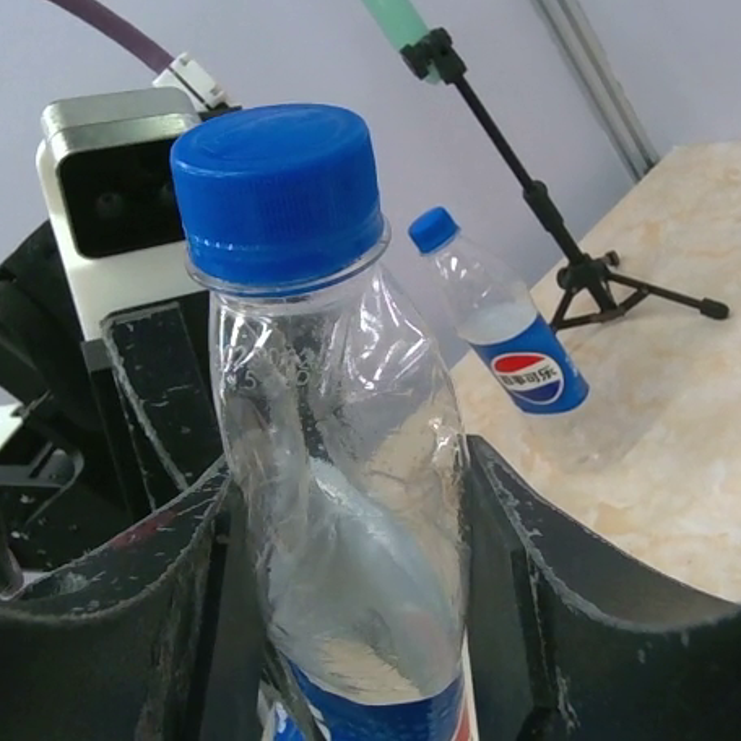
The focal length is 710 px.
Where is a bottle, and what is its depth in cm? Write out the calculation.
Pixel: (340, 420)
Edges: (226, 450), (455, 402)
Span in pixels = √((455 − 226)² + (450 − 402)²) = 234 px
Physical span ≈ 3.8 cm
Depth = focal length × physical span / span in pixels = 710 × 3.8 / 234 = 11.5 cm
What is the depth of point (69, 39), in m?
0.632
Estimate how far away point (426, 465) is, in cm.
11.4
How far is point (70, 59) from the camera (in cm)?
63.5
